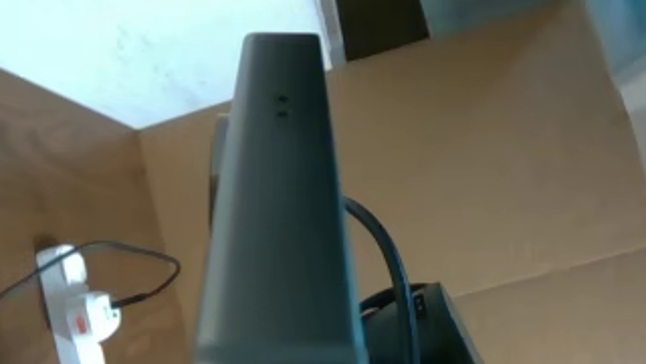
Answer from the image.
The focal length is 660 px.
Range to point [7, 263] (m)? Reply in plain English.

The estimated depth of point [7, 263] from the camera is 0.621 meters.

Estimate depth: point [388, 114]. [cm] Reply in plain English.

The estimated depth of point [388, 114] from the camera is 107.8 centimeters.

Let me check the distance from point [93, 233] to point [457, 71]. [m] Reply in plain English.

Between point [93, 233] and point [457, 71], the distance is 0.614 meters.

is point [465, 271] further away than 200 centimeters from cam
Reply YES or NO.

NO

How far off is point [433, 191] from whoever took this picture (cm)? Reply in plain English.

The range from the camera to point [433, 191] is 106.0 centimeters.

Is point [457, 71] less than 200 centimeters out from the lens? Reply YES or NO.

YES

